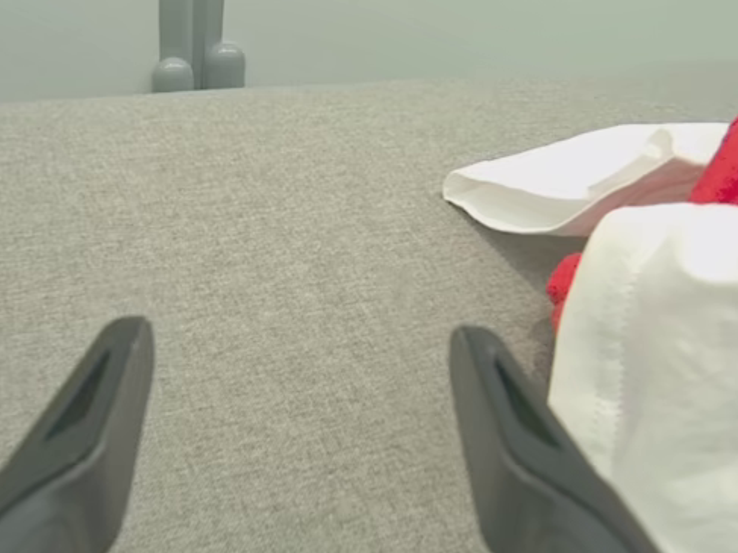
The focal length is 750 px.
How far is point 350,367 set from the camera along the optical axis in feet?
0.731

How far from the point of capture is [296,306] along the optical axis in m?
0.239

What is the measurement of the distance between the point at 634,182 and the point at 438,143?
5.14 inches

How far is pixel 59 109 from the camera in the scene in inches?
12.94

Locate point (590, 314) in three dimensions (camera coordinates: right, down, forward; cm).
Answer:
(5.2, 0.9, 18.1)

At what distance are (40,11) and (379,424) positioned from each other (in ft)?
1.706

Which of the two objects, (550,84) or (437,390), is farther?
(550,84)

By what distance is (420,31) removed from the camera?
77.3 centimetres

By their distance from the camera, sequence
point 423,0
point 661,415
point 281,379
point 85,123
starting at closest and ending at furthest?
point 661,415
point 281,379
point 85,123
point 423,0

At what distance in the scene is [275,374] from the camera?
0.215 meters

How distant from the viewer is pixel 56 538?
69 mm

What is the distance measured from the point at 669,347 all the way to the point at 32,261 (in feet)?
0.621

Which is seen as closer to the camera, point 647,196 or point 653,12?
point 647,196

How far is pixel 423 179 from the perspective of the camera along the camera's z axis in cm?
31.7

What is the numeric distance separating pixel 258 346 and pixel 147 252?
5.8cm

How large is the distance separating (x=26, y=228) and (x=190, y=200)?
0.199 feet

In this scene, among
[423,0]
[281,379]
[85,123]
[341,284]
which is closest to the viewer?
[281,379]

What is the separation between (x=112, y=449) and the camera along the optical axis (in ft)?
0.260

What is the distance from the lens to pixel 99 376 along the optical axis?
8.7cm

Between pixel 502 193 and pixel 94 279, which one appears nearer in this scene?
pixel 94 279

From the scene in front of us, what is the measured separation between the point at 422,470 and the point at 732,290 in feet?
0.285

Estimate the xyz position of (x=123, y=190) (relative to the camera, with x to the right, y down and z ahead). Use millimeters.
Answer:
(-94, -33, 277)

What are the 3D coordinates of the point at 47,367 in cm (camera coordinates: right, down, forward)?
(-9.2, 2.6, 20.1)
